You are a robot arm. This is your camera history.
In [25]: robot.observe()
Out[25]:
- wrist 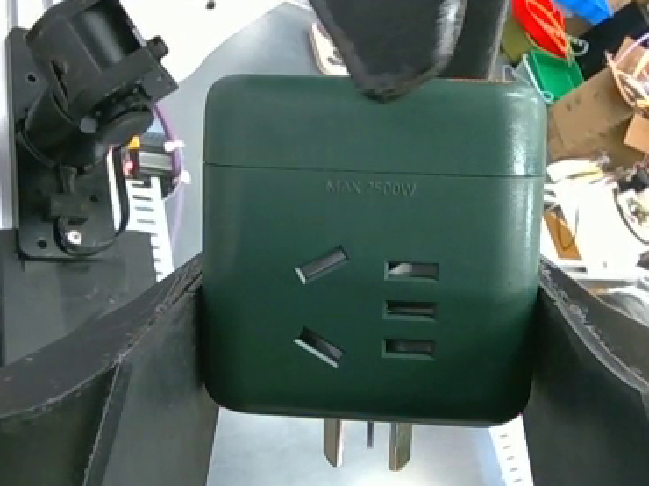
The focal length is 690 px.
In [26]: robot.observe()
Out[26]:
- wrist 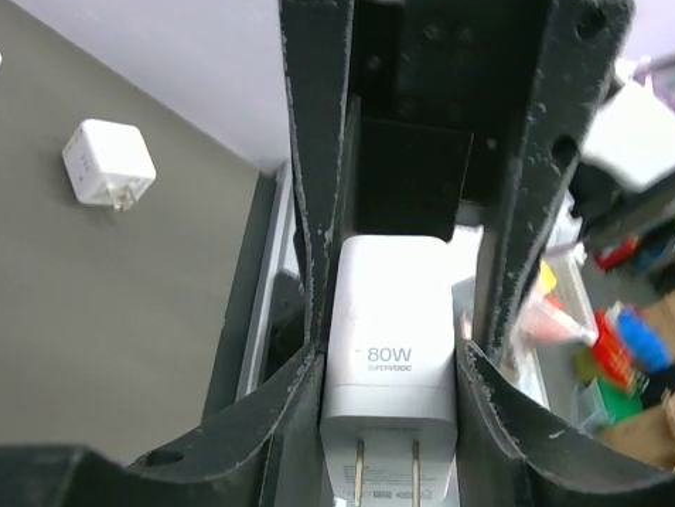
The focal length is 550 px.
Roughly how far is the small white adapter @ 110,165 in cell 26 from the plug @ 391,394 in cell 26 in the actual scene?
45.8 centimeters

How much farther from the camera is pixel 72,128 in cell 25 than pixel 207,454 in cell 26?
39.0 centimeters

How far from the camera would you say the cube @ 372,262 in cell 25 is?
10.9 centimeters

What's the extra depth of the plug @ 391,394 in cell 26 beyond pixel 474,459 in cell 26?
2.5 centimeters

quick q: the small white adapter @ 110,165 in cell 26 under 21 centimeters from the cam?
no

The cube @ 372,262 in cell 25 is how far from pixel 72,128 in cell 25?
40.7 centimeters

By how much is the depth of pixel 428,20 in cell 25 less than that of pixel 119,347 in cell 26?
39.6 centimeters

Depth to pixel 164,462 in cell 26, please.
7.2 centimeters

